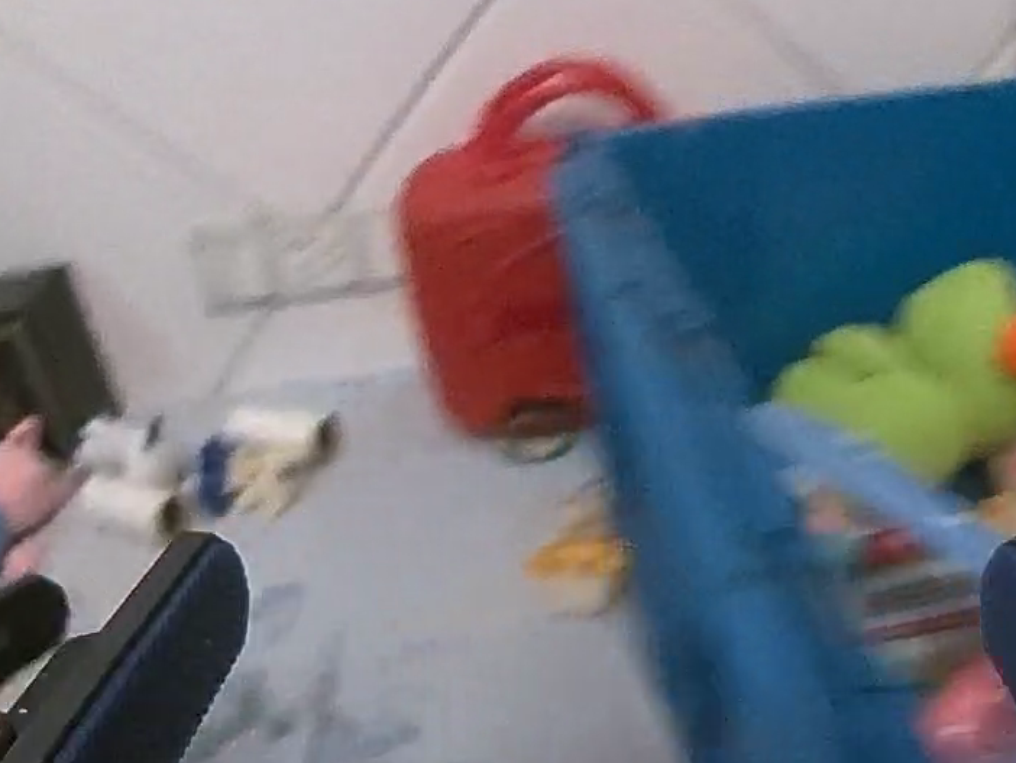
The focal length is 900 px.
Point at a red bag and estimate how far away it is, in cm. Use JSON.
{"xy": [475, 207], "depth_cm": 64.1}
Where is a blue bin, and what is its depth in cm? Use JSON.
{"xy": [869, 187], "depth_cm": 58.2}
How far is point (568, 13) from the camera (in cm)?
74.3
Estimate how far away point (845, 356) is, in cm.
57.6
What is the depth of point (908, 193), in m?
0.59
